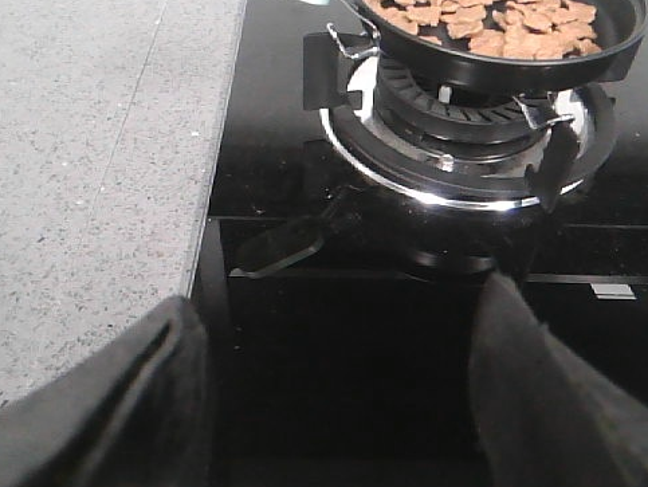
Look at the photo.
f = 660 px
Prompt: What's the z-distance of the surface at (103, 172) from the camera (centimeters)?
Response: 37.9 centimeters

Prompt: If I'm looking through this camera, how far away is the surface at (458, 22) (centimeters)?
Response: 36.2 centimeters

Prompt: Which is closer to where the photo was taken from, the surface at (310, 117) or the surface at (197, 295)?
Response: The surface at (197, 295)

